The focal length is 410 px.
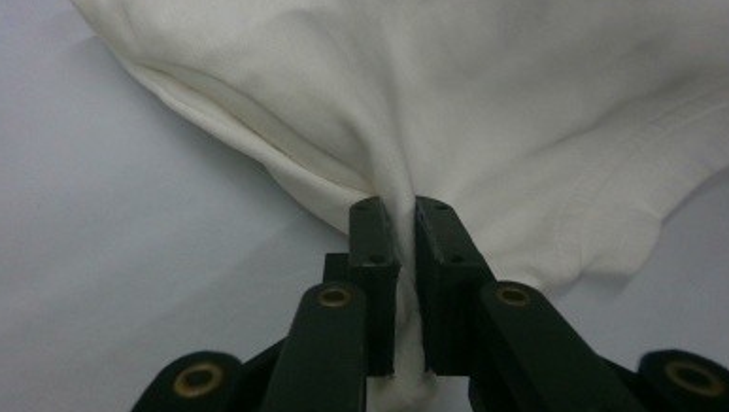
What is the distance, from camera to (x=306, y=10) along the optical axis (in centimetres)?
13.1

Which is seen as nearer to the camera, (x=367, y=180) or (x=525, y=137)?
(x=367, y=180)

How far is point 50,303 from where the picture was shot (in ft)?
0.338

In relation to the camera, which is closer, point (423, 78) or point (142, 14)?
point (142, 14)

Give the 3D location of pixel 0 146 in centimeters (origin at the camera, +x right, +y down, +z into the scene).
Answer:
(-10.7, -1.8, 12.0)

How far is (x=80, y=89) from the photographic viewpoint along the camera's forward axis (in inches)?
5.17

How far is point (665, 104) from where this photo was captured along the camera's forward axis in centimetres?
17.6

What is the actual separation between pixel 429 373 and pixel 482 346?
0.024m

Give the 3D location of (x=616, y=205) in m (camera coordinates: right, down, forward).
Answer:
(0.089, 0.000, 0.144)

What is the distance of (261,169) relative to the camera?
0.112 metres

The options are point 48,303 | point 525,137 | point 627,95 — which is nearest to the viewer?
point 48,303

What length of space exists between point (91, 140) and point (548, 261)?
143mm

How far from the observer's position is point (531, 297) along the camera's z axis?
0.070 meters

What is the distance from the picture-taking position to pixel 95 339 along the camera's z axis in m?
0.101

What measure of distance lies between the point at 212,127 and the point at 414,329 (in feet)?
0.248

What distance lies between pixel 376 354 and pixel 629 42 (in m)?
0.188

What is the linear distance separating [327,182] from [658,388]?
0.084m

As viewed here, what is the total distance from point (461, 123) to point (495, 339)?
0.099 m

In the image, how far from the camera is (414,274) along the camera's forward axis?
99mm

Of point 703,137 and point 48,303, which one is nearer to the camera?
point 48,303

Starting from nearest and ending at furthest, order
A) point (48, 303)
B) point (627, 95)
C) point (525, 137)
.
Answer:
1. point (48, 303)
2. point (525, 137)
3. point (627, 95)

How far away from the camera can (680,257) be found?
0.448 ft

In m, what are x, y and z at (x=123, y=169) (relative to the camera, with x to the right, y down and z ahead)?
(-0.072, -0.011, 0.121)
